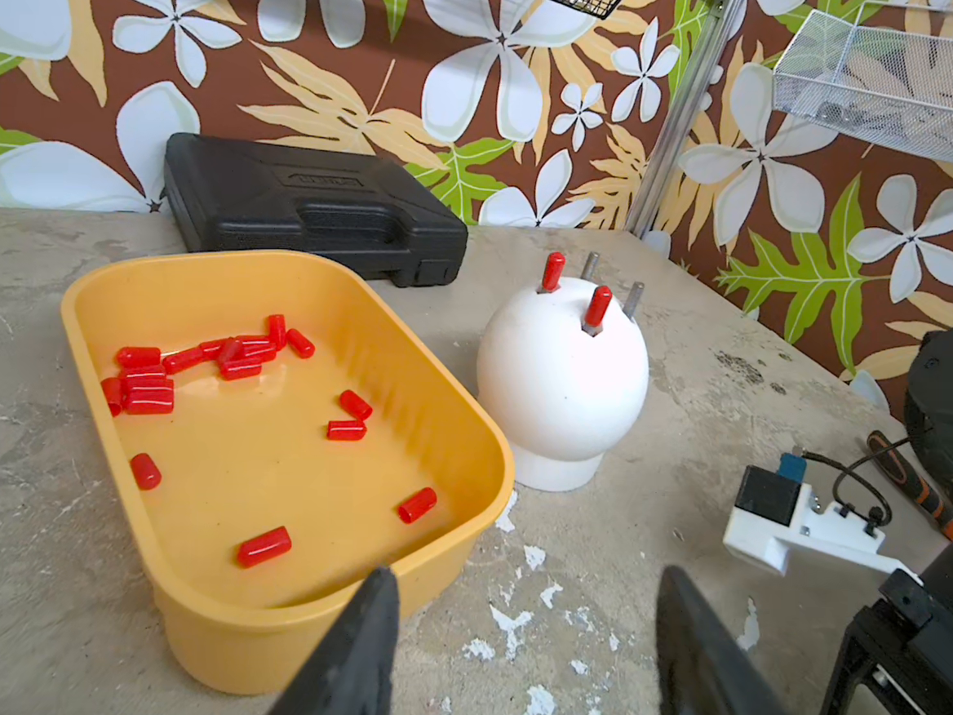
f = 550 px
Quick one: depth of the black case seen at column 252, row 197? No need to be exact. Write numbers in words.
seventeen inches
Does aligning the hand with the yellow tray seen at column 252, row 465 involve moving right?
no
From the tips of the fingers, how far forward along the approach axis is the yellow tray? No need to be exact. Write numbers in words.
seven inches
